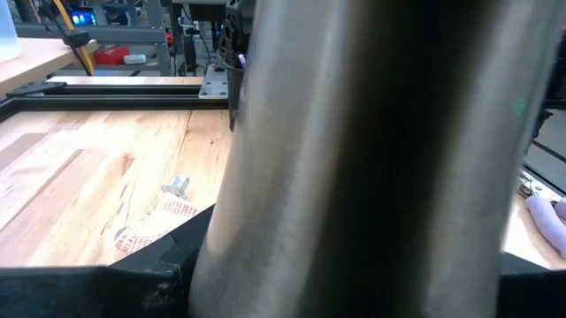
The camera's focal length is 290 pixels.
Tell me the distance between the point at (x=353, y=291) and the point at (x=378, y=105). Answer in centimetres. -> 3.5 centimetres.
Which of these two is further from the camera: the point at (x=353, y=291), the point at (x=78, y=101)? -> The point at (x=78, y=101).
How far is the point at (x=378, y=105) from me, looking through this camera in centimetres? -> 4.8 centimetres.
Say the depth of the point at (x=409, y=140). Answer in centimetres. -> 4.8 centimetres.
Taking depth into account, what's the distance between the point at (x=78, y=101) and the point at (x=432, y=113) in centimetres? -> 47.5 centimetres.
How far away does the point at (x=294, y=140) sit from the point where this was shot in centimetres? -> 5.3 centimetres.
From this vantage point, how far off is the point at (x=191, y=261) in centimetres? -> 6.2 centimetres.
